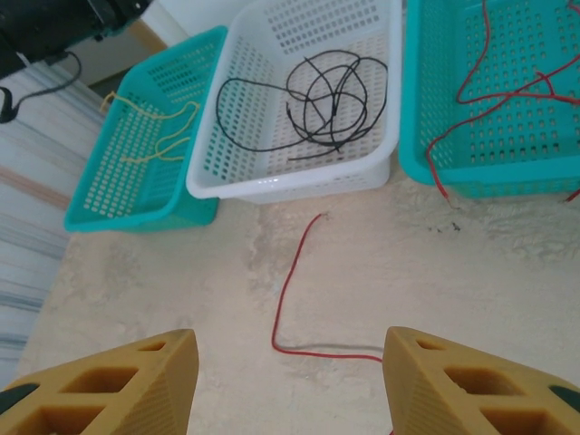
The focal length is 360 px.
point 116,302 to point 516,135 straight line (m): 0.606
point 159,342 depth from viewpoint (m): 0.083
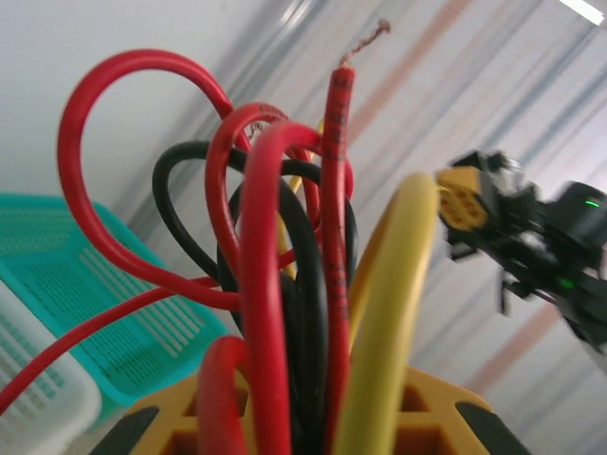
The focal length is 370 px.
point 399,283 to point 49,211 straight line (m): 0.663
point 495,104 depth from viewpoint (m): 0.718
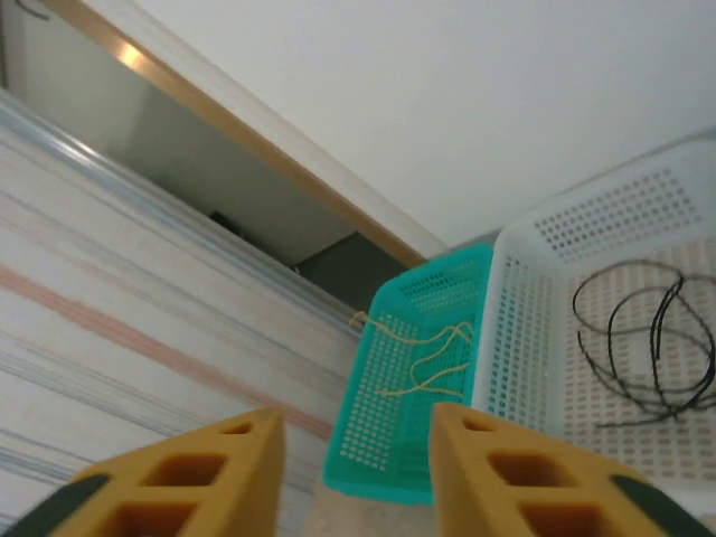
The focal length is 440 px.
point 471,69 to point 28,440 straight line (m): 0.808
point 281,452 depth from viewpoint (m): 0.092
